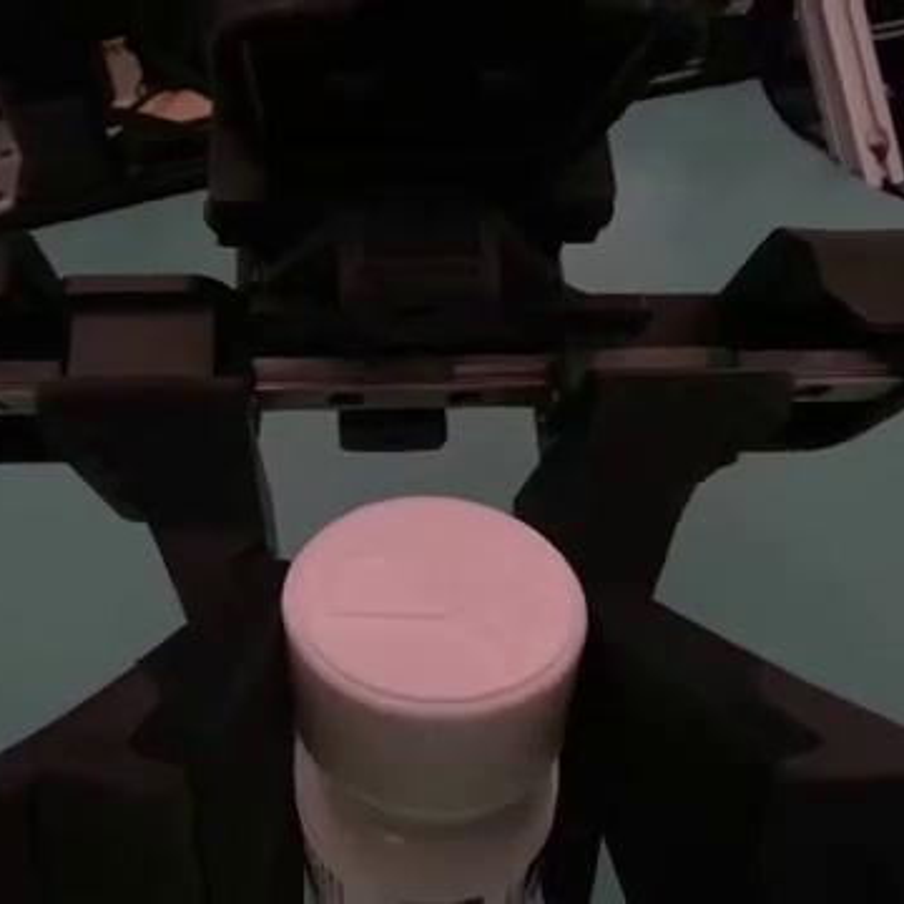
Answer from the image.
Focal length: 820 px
Input: please estimate depth for the white cap seen at (430, 591)
Give it in inches. Return JSON.
Output: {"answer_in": 3.6}
Input: 3 in wide hole, the white cap seen at (430, 591) pass or not
Return JSON.
Output: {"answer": true}
